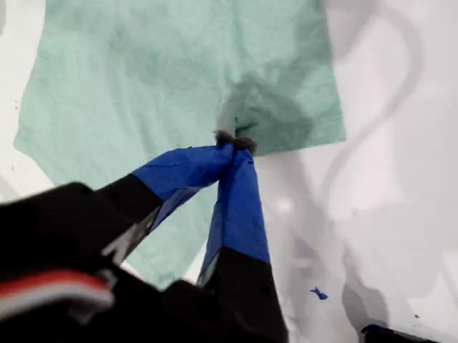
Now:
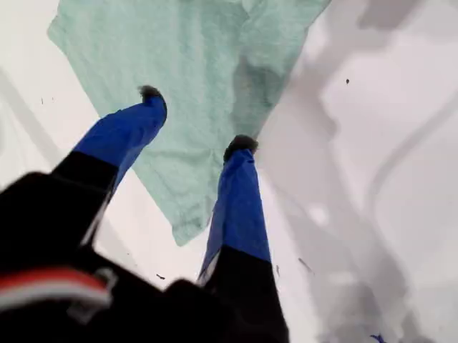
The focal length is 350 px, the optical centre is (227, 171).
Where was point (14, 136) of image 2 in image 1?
out of view
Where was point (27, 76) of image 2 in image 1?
out of view
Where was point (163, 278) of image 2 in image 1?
hidden
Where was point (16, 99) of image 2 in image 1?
out of view
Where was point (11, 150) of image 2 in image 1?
out of view
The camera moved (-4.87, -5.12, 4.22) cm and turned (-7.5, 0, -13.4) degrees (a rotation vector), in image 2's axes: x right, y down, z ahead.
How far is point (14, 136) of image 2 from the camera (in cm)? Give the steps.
Match in image 1: out of view, so can't triangulate
Depth by eye ~ 43.1 cm
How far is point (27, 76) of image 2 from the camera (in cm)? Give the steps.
Match in image 1: out of view, so can't triangulate
Depth by eye ~ 38.8 cm
